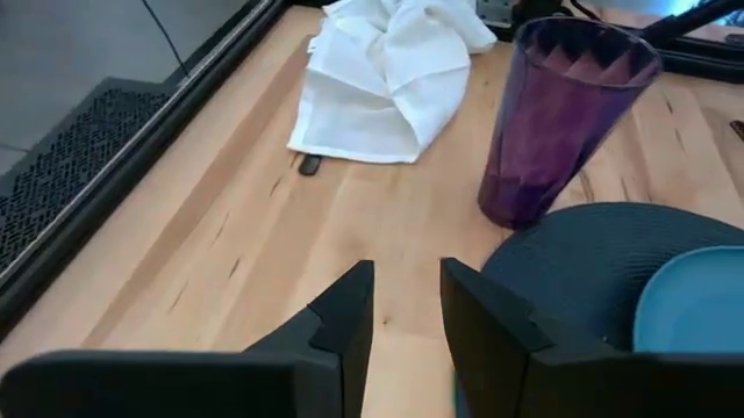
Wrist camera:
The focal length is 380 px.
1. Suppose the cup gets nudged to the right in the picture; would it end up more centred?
no
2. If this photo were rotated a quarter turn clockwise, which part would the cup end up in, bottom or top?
bottom
